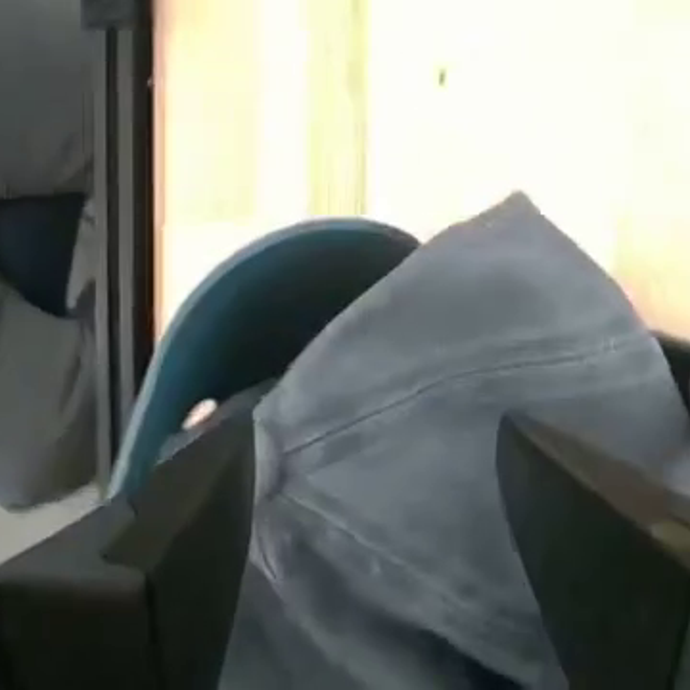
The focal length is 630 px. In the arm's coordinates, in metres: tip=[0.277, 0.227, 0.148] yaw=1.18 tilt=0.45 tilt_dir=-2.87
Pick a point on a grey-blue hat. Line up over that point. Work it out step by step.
Grey-blue hat: pixel (480, 403)
Spot straight below the gripper: (389, 441)
Gap right in the image ≈ 0.016 m
Gap up in the image ≈ 0.006 m
Image right, in the arm's axes = (cos(yaw), sin(yaw)) = (cos(1.18), sin(1.18)) = (0.381, 0.925)
Image up, in the arm's axes = (-sin(yaw), cos(yaw)) = (-0.925, 0.381)
Move = gap right × image right + gap up × image up = 0.016 × (0.381, 0.925) + 0.006 × (-0.925, 0.381) = (0.001, 0.017) m
Target = tip + move = (0.277, 0.227) + (0.001, 0.017) = (0.278, 0.244) m
Length of the move = √(0.001² + 0.017²) = 0.017 m
Lined up before the move (within 0.02 m)? 0.017 < 0.02, so yes
